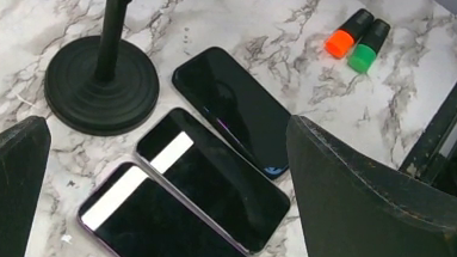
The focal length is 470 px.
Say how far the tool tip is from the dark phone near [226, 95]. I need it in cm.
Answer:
34.0
